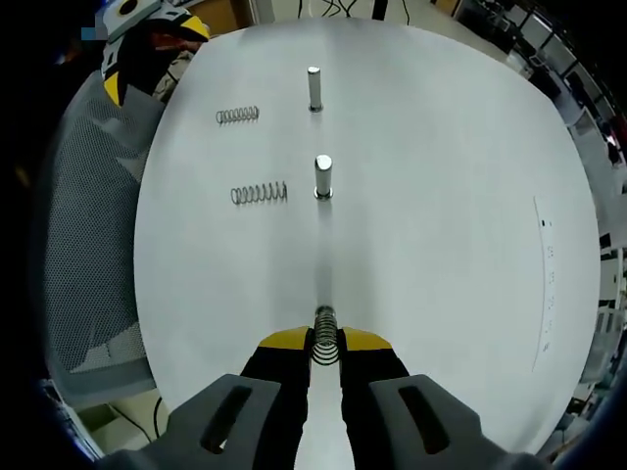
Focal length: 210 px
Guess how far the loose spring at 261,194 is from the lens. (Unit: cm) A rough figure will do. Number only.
19

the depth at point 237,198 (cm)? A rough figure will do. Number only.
19

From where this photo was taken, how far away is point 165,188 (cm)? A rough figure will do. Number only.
19

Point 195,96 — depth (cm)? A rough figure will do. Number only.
21

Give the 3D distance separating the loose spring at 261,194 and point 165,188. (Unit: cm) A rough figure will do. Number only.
13

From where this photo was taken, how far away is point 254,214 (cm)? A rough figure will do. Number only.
19

